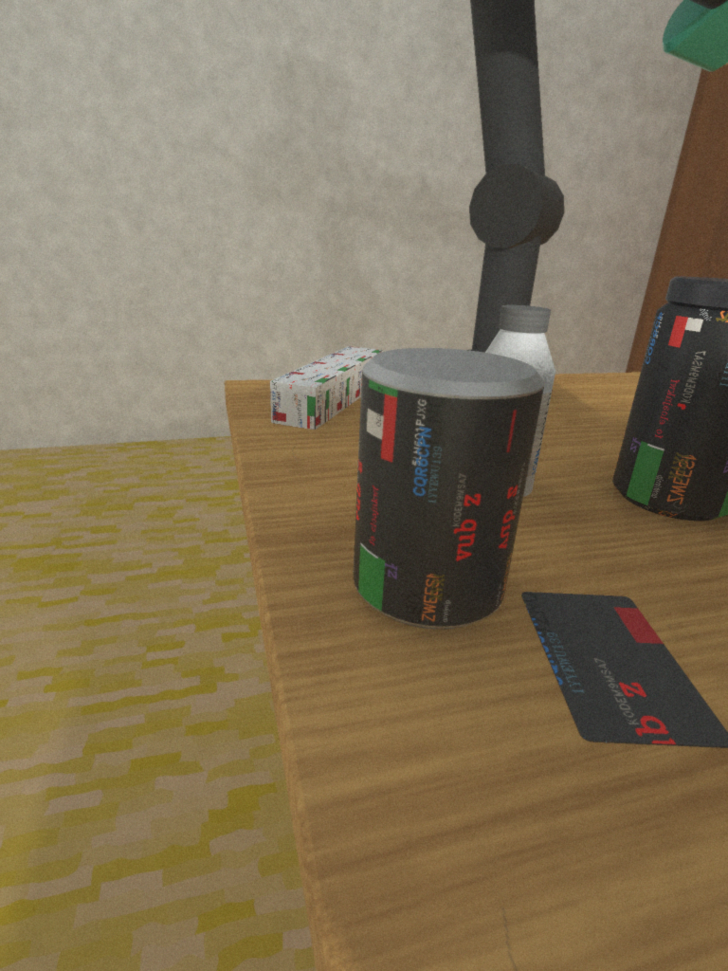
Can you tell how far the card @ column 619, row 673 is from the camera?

214 millimeters

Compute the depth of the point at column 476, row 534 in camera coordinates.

212 millimeters

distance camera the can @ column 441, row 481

201 millimeters

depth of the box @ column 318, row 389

461 millimeters

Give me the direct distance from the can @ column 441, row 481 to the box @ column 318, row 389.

281 millimeters

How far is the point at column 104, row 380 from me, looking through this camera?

2611 millimeters

